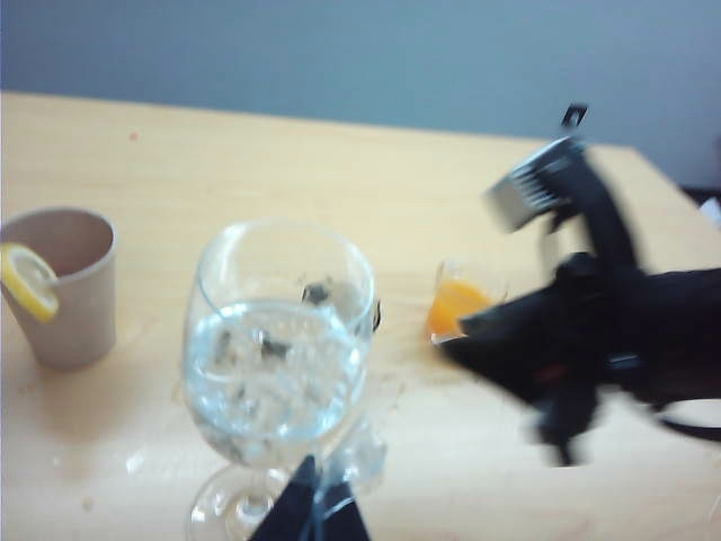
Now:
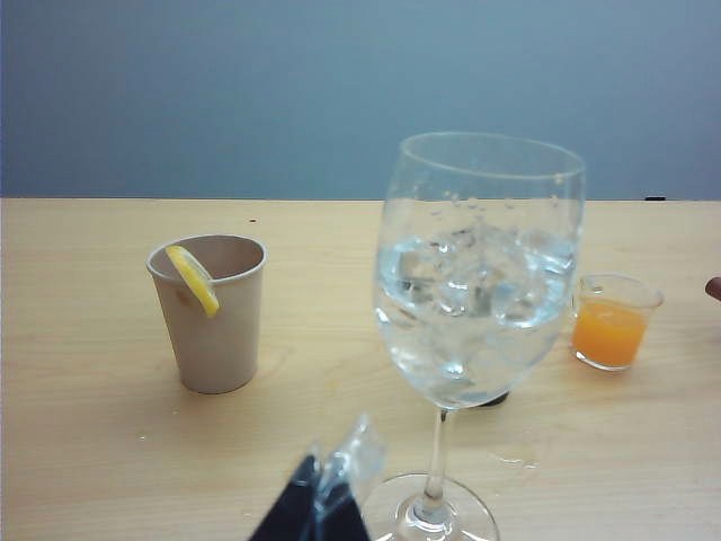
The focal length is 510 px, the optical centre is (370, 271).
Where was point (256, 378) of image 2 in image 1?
[114, 351]
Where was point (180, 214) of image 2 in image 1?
[48, 123]
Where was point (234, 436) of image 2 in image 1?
[85, 420]
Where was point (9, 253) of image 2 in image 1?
out of view
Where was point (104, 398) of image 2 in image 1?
out of view
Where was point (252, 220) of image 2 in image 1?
[134, 135]
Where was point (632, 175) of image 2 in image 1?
[558, 82]
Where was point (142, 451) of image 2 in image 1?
out of view
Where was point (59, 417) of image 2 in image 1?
out of view
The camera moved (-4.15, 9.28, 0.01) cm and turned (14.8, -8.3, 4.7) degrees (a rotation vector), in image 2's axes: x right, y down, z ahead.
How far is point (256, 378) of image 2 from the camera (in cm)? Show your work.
Same point in image 1: (114, 351)
Lens distortion: small
With the camera's turn undone = (114, 351) rotated by (-14.8, 8.3, -4.7) degrees = (197, 504)
Shift in y = 504 − 378 = 126 px
Pixels from centre = 504 − 271 = 233 px
Depth = (focal length × move down − pixels from centre × move ahead) / shift = (510 × 9.28 − 233 × 0.01) / 126 = (4732.8 − 2.33) / 126 = 4730.47 / 126 = 37.5 cm
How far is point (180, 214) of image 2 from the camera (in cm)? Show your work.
Same point in image 1: (48, 123)
Lens distortion: small
With the camera's turn undone = (48, 123) rotated by (-14.8, 8.3, -4.7) degrees = (147, 285)
Shift in y = 285 − 214 = 71 px
Pixels from centre = 285 − 271 = 14 px
Depth = (focal length × move down − pixels from centre × move ahead) / shift = (510 × 9.28 − 14 × 0.01) / 71 = (4732.8 − 0.14) / 71 = 4732.66 / 71 = 66.7 cm
